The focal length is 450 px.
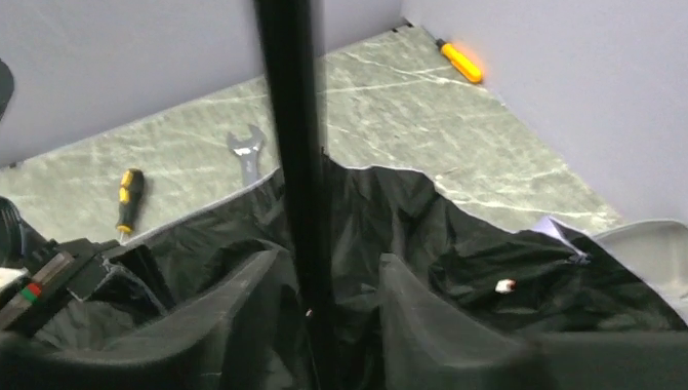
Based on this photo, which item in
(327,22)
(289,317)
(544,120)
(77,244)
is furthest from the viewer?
(327,22)

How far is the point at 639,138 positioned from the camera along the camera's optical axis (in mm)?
455

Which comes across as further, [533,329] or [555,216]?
[555,216]

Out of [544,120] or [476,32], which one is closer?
[544,120]

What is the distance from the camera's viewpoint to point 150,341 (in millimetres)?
74

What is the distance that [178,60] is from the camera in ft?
2.088

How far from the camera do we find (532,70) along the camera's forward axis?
0.554 meters

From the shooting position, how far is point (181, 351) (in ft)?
0.220

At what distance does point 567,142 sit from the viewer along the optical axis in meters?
0.544

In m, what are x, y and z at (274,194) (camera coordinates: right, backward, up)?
(-0.082, -0.527, 0.000)

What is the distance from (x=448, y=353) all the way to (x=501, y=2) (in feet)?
1.930

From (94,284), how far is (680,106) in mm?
488

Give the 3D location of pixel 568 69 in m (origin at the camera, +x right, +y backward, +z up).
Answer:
(0.255, -0.505, 0.142)

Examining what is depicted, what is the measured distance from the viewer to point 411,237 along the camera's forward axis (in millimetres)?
486

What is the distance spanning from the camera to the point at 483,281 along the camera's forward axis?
42.7 cm

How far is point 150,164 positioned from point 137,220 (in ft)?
0.284

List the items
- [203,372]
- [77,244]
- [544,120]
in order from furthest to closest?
[544,120] > [77,244] > [203,372]

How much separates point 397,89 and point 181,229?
353 mm

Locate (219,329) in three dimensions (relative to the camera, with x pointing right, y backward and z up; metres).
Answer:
(-0.023, -0.082, -0.025)

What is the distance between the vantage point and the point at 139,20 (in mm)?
573

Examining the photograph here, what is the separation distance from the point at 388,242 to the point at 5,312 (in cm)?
35.1

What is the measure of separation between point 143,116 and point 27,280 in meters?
0.514

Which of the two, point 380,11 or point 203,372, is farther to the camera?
point 380,11
